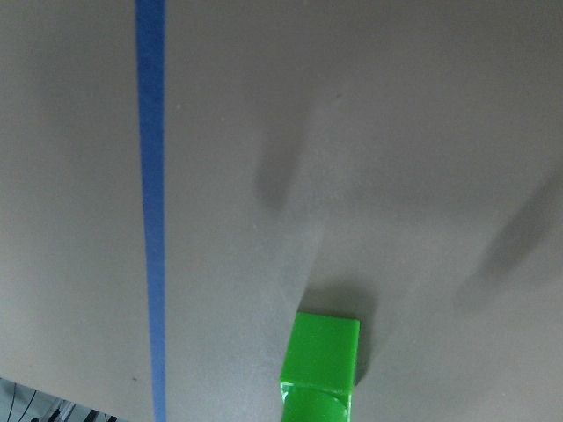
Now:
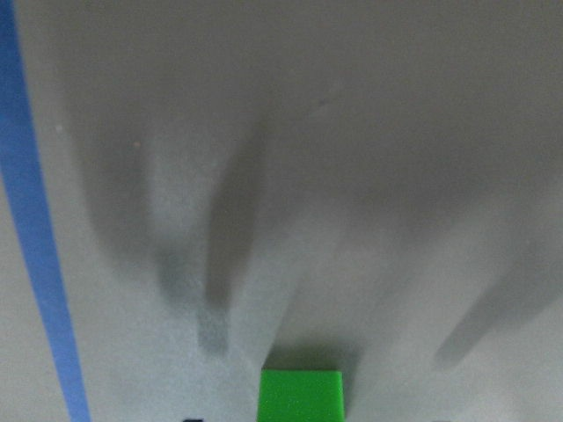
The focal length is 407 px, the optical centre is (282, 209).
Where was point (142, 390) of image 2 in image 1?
[206, 322]
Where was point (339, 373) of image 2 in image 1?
[357, 321]
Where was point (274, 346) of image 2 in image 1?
[307, 290]
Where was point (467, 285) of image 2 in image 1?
[455, 245]
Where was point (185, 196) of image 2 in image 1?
[250, 157]
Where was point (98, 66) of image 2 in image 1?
[205, 69]
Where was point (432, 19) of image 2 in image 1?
[406, 43]
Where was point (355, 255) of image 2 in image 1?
[366, 212]
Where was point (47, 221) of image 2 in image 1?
[161, 171]
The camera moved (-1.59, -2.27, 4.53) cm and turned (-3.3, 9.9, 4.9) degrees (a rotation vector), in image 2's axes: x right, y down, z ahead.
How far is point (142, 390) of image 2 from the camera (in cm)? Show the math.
Match in image 1: (206, 322)
Lens distortion: small
Corrected for the turn = (206, 322) rotated by (3.3, -9.9, -4.9) degrees = (141, 311)
Disparity in y = 311 - 390 = -79 px
Pixels from centre = 311 - 209 = 102 px
Depth = (focal length * move down - pixels from centre * move ahead) / disparity = (407 * (-2.27) - 102 * 4.53) / (-79) = (-923.89 - 462.06) / (-79) = -1385.95 / (-79) = 17.5 cm
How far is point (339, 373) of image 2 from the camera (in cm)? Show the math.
Match in image 1: (357, 321)
Lens distortion: small
Corrected for the turn = (357, 321) rotated by (3.3, -9.9, -4.9) degrees = (293, 291)
Disparity in y = 291 - 373 = -82 px
Pixels from centre = 291 - 209 = 82 px
Depth = (focal length * move down - pixels from centre * move ahead) / disparity = (407 * (-2.27) - 82 * 4.53) / (-82) = (-923.89 - 371.46) / (-82) = -1295.35 / (-82) = 15.8 cm
